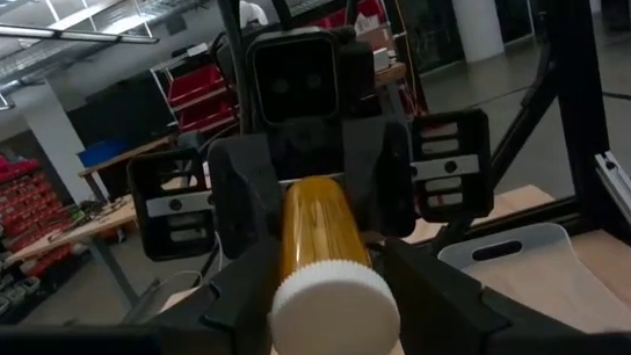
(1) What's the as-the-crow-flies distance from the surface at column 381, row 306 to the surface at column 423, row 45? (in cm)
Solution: about 562.6 cm
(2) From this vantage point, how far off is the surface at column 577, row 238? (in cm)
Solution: about 52.1 cm
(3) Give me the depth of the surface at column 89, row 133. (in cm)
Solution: about 456.4 cm
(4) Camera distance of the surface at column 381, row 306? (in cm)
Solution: about 7.0 cm
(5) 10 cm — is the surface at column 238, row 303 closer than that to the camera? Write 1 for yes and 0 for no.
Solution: 1
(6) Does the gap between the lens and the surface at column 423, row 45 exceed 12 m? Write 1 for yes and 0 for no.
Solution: 0
